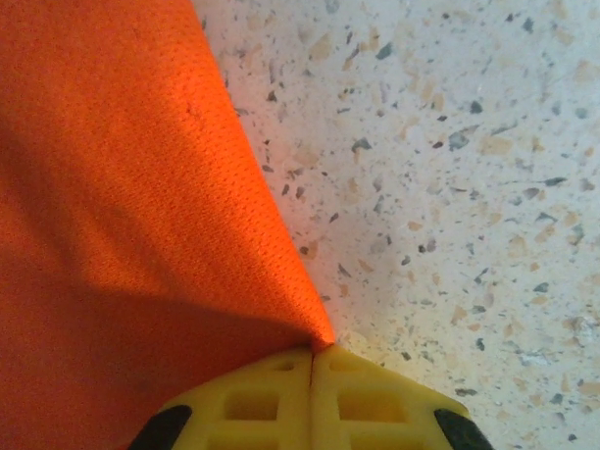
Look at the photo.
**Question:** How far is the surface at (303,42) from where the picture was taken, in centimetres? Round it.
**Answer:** 7 centimetres.

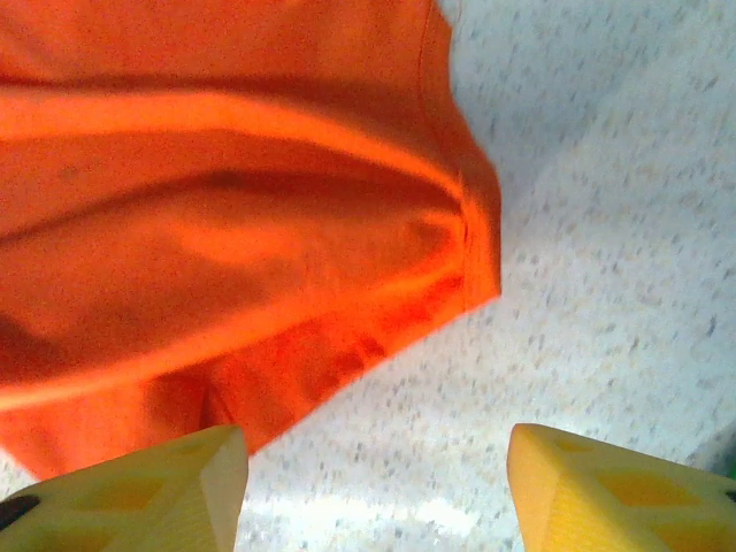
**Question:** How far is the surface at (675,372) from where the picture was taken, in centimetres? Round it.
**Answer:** 20 centimetres.

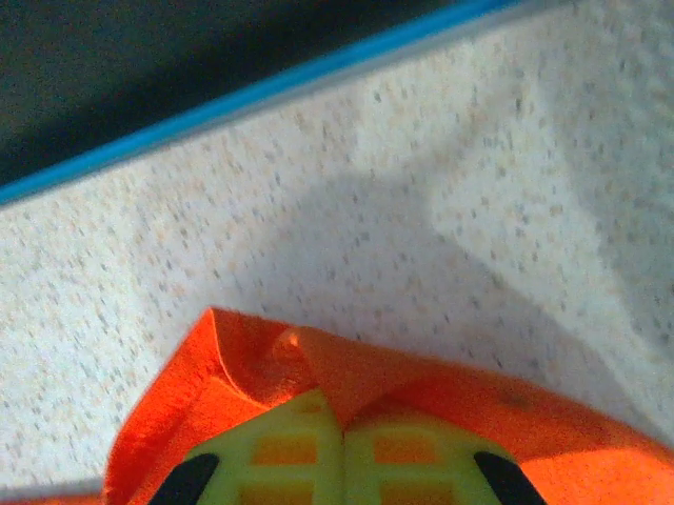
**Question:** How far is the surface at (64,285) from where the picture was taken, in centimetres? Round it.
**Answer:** 22 centimetres.

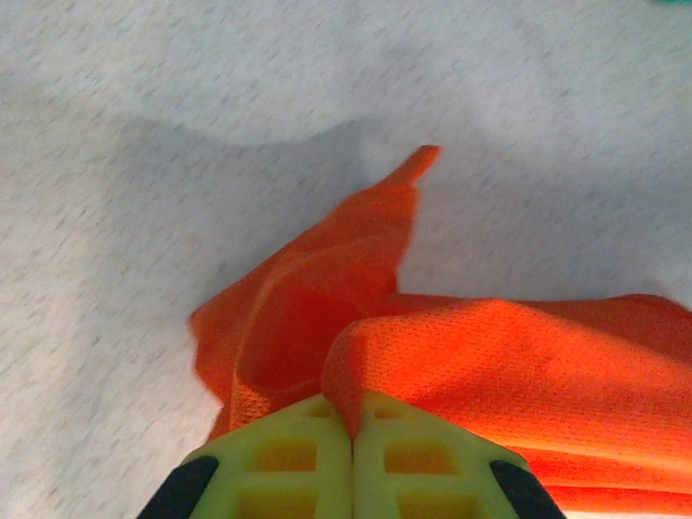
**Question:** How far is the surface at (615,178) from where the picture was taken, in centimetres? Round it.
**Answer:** 38 centimetres.

